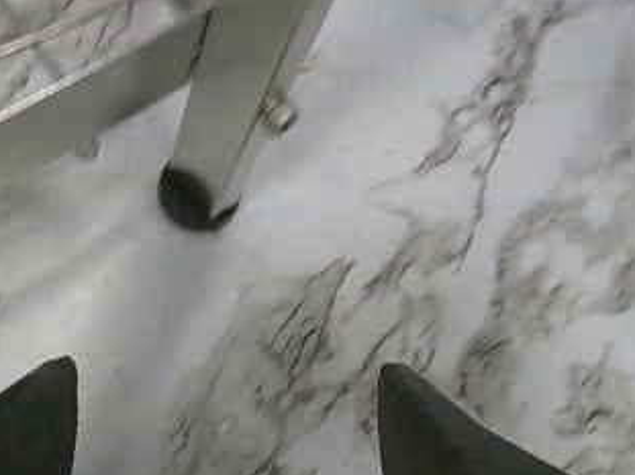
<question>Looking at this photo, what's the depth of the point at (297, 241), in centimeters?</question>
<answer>23.5</answer>
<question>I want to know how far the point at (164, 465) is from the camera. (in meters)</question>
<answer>0.200</answer>
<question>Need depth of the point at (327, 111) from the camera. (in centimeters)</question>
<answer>25.6</answer>
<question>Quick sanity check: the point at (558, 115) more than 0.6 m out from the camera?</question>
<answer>No</answer>
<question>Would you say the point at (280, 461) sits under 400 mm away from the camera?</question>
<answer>Yes</answer>
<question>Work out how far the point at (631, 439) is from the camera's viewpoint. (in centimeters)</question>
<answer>24.7</answer>
